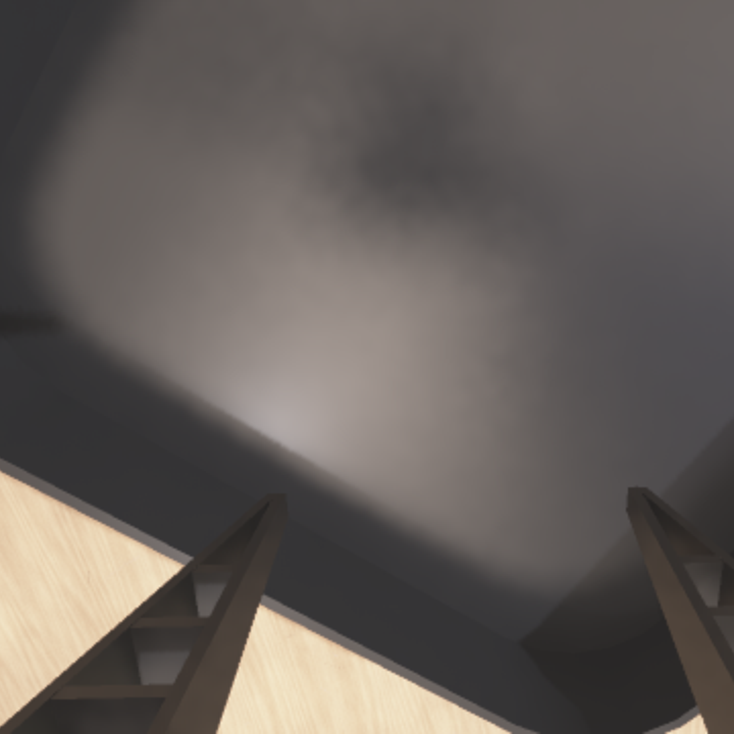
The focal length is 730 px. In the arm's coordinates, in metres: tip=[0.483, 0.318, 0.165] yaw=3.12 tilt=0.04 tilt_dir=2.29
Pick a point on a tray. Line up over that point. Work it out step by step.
Tray: pixel (500, 294)
Where the gripper would land: (445, 314)
Error right in the image ≈ 0.018 m
Error up in the image ≈ 0.006 m
Image right, in the arm's axes = (cos(yaw), sin(yaw)) = (cos(3.12), sin(3.12)) = (-1.000, 0.022)
Image up, in the arm's axes = (-sin(yaw), cos(yaw)) = (-0.022, -1.000)
Move = error right · image right + error up · image up = 0.018 · (-1.000, 0.022) + 0.006 · (-0.022, -1.000) = (-0.018, -0.006) m
New position = tip + move = (0.483, 0.318) + (-0.018, -0.006) = (0.465, 0.312) m
Distance to move = √((-0.018)² + (-0.006)²) = 0.019 m
Lined up before the move (within 0.02 m)? 0.019 < 0.02, so yes
